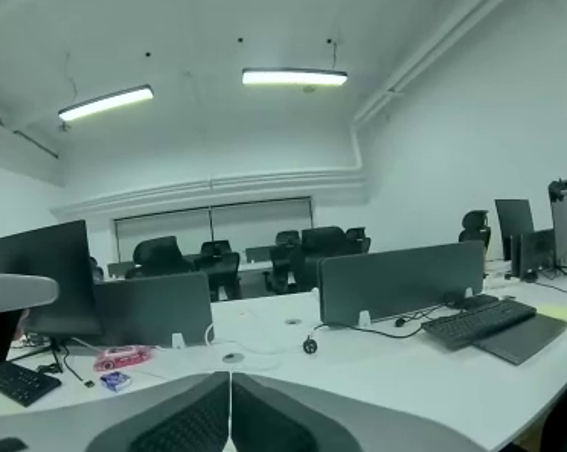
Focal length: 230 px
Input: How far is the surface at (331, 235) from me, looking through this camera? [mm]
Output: Roughly 1704 millimetres.
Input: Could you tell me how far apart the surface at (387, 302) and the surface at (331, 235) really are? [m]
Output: Roughly 0.93 metres.
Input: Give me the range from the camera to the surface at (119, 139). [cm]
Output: Roughly 314 centimetres.
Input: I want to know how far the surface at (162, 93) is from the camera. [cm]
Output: Roughly 278 centimetres.
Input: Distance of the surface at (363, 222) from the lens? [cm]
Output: Roughly 417 centimetres.
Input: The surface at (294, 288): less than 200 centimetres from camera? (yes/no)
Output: No.
